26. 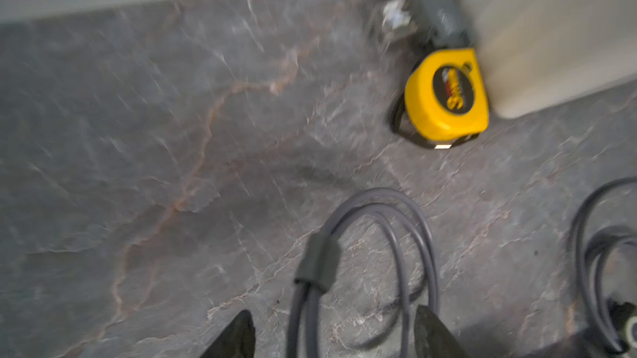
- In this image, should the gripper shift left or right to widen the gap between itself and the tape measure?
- left
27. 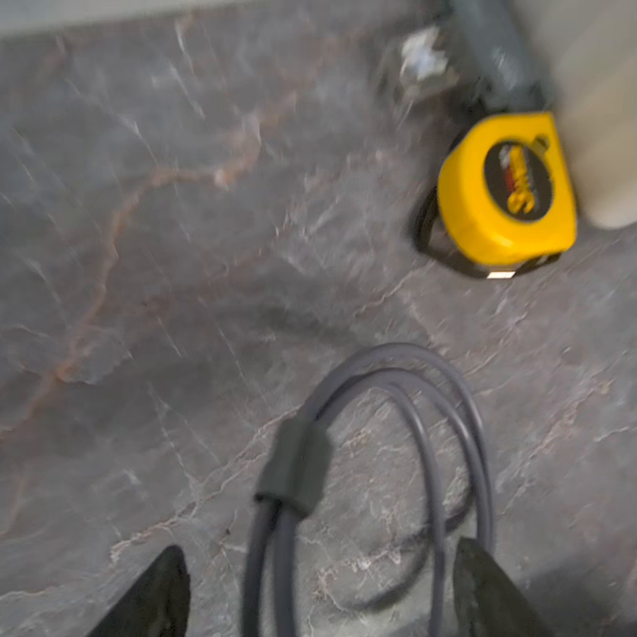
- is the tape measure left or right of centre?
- right
